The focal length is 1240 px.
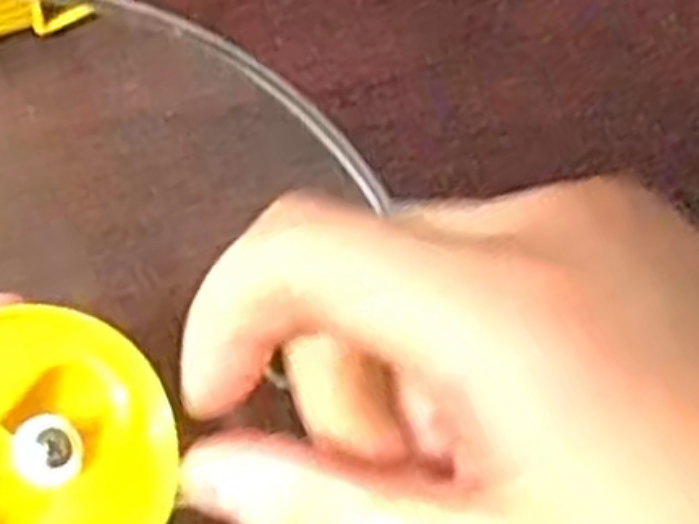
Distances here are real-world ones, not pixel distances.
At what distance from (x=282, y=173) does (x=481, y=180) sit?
7.0 cm

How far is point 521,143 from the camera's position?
0.439 metres

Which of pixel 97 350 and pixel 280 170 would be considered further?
pixel 280 170

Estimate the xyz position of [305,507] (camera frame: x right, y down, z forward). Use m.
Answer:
(-0.007, 0.039, 0.196)

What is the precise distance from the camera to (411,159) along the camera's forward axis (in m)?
0.431

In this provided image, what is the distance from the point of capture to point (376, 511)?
7.54 inches

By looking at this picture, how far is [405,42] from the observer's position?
447 mm

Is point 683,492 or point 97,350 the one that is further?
point 97,350

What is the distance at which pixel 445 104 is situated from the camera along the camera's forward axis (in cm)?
44.3

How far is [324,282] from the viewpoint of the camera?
7.37 inches

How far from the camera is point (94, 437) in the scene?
0.752 ft

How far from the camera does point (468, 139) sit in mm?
438

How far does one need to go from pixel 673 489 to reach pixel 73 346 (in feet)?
0.369

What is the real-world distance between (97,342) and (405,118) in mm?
227

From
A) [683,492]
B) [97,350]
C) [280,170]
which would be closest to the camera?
[683,492]

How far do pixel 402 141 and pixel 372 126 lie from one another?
1.2 centimetres

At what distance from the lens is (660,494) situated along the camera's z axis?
0.184 m

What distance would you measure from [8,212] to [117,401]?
203 millimetres

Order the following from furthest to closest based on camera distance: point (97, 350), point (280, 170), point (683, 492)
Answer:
point (280, 170), point (97, 350), point (683, 492)

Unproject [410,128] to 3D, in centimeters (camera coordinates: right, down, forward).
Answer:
(2.1, -4.6, 43.9)

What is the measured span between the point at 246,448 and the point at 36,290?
0.791 feet

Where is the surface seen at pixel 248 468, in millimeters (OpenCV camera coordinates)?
(-16, 34, 200)

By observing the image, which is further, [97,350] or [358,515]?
[97,350]
